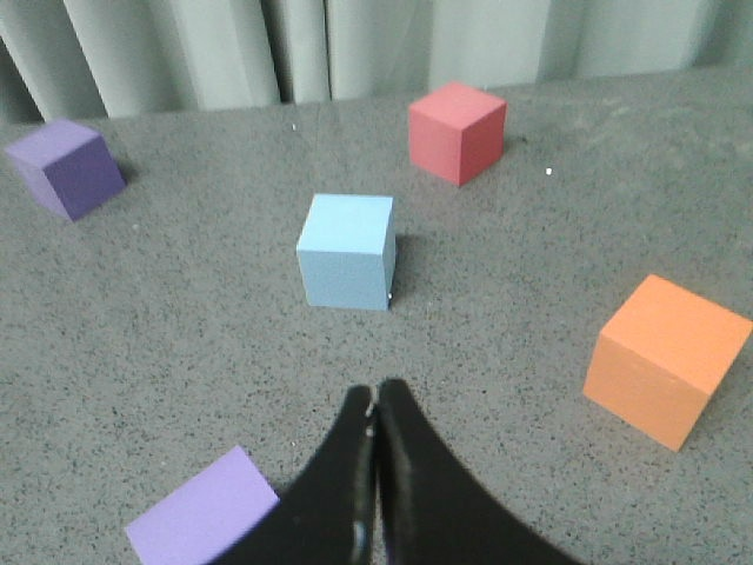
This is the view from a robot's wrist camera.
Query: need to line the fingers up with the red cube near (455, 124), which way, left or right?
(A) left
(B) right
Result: (B)
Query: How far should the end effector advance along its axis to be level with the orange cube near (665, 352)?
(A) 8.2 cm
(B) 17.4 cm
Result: (B)
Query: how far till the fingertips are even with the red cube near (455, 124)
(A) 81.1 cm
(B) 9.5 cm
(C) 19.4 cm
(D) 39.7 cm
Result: (D)
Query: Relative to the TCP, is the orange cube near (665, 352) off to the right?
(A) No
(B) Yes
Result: (B)
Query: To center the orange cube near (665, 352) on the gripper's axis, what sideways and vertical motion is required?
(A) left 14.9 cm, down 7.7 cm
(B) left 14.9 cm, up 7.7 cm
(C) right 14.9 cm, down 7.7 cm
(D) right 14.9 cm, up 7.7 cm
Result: (C)
